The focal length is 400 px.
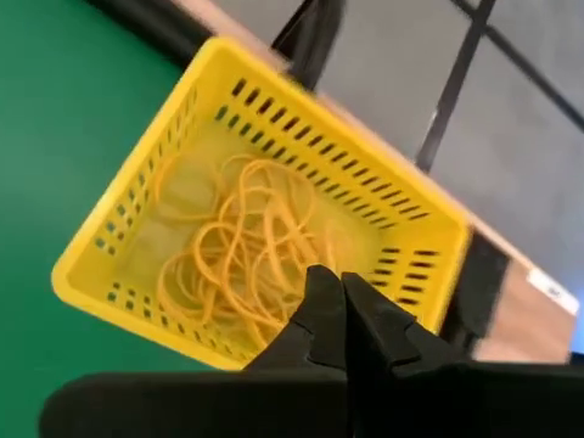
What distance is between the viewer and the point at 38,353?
0.546 feet

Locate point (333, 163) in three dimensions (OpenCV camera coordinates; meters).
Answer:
(0.021, -0.027, 0.195)

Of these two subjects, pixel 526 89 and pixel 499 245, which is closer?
pixel 499 245

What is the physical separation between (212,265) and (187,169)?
0.049 metres

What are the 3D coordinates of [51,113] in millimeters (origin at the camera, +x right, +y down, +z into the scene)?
(-108, -47, 179)

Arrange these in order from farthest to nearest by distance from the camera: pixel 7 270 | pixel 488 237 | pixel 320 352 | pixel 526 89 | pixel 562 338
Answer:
pixel 526 89 > pixel 562 338 > pixel 488 237 > pixel 7 270 > pixel 320 352

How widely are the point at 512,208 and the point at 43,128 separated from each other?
64.16 inches

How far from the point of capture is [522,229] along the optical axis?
150.0 centimetres

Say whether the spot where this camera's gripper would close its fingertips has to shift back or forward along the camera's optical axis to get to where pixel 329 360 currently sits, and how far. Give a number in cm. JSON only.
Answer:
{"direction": "back", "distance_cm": 4.8}

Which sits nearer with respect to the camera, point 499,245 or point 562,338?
point 499,245

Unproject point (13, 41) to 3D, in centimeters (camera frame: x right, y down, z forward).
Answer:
(-12.3, -7.8, 17.6)

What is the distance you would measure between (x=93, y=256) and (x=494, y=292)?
0.230 meters

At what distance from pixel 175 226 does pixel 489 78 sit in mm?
1673

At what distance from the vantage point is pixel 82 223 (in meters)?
0.178

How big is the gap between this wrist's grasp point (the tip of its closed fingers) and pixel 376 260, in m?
0.127

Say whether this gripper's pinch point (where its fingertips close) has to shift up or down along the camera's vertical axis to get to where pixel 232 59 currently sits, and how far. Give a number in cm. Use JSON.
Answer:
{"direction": "up", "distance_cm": 8.3}

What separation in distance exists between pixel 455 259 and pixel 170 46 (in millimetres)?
174

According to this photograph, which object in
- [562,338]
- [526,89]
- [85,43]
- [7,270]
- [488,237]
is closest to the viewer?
[7,270]

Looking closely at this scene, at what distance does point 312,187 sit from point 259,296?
0.064 meters

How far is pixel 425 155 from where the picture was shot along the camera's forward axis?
135.1 cm

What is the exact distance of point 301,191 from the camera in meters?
0.215

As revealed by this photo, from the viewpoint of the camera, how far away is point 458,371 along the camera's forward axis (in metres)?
0.046

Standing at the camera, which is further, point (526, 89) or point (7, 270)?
point (526, 89)

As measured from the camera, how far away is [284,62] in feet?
0.723

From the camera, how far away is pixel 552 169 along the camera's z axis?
1.619 m

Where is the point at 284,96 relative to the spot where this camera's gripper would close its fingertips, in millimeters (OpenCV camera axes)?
(-16, -71, 58)

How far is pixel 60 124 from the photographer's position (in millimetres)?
179
